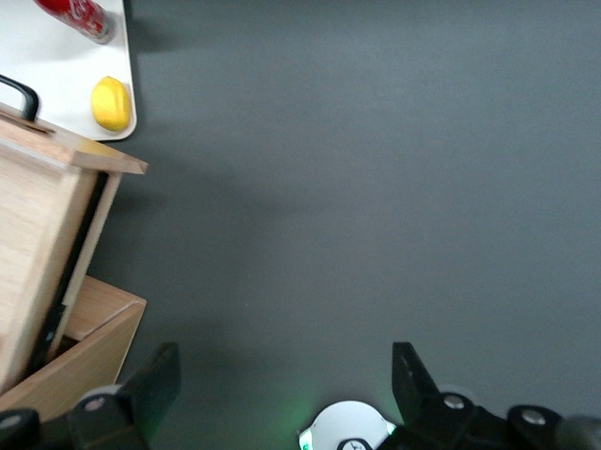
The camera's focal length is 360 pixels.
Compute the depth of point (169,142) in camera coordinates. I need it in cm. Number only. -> 60.7
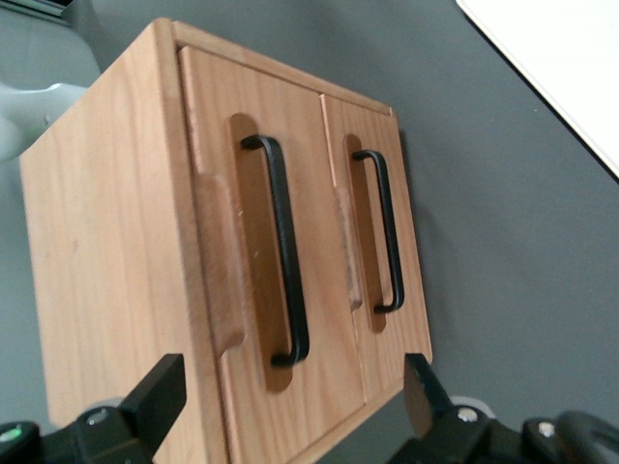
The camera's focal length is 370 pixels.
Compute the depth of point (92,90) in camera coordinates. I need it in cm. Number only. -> 31.0
